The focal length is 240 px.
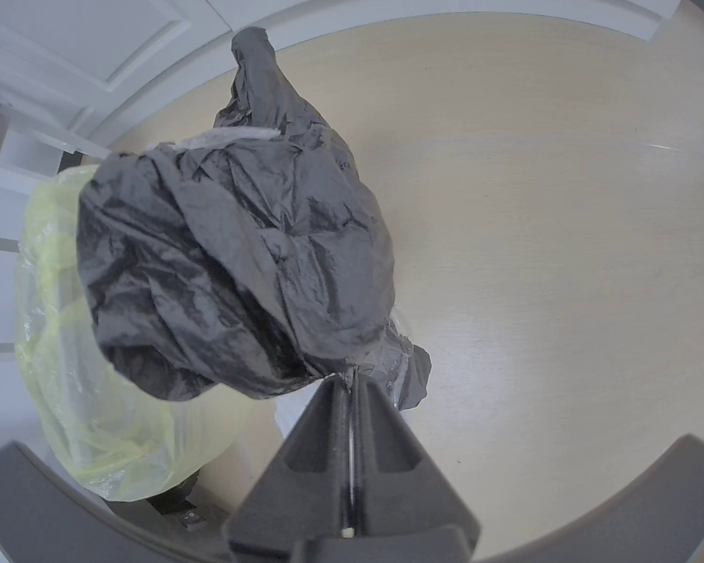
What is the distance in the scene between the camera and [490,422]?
24.3 centimetres

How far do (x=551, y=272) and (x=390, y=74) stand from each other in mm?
332

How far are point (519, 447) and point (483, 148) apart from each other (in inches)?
14.21

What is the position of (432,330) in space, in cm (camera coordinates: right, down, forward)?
(8.8, 5.4, 26.1)

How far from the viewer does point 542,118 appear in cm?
21.8

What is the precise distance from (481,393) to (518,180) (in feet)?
0.800

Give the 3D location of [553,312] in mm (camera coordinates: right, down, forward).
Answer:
(222, 40, 225)

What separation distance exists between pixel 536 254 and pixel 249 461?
49.1 cm

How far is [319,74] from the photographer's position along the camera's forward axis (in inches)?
11.74

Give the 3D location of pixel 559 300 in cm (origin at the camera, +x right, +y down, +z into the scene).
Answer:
(22.8, 2.8, 22.3)

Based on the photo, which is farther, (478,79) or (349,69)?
(349,69)

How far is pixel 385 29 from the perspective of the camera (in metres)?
0.268

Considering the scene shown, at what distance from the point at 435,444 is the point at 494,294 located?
0.188 metres

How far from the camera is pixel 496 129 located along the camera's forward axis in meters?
0.236

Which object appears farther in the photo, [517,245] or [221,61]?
[221,61]

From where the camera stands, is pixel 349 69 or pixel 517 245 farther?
pixel 349 69

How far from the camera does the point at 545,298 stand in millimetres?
227

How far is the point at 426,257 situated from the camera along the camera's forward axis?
0.262 metres

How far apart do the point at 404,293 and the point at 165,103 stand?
68.7cm

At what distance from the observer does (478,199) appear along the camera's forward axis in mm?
245

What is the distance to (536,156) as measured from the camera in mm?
224
